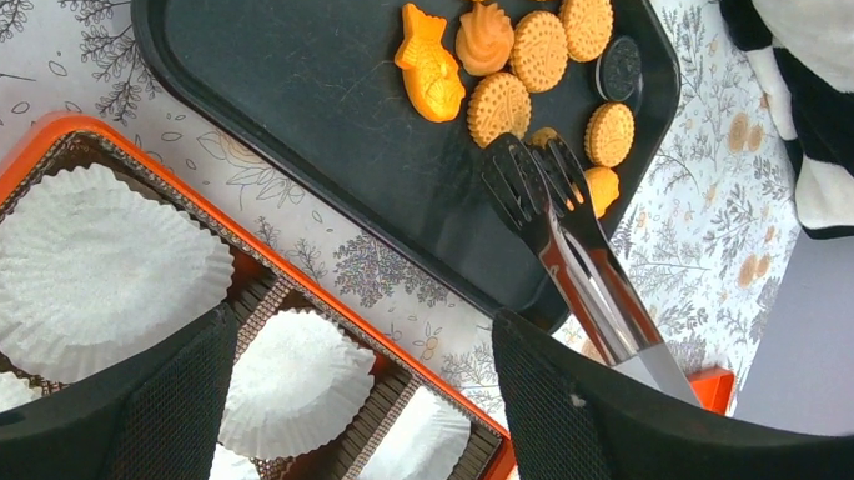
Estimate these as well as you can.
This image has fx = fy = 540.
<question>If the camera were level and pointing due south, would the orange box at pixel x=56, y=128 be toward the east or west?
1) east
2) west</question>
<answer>1</answer>
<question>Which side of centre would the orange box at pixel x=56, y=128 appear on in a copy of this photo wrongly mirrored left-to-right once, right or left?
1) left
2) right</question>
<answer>2</answer>
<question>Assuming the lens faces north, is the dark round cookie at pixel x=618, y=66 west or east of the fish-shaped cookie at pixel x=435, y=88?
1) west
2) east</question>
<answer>2</answer>
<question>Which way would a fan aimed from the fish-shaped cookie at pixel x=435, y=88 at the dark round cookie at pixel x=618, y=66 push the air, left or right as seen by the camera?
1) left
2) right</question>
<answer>2</answer>
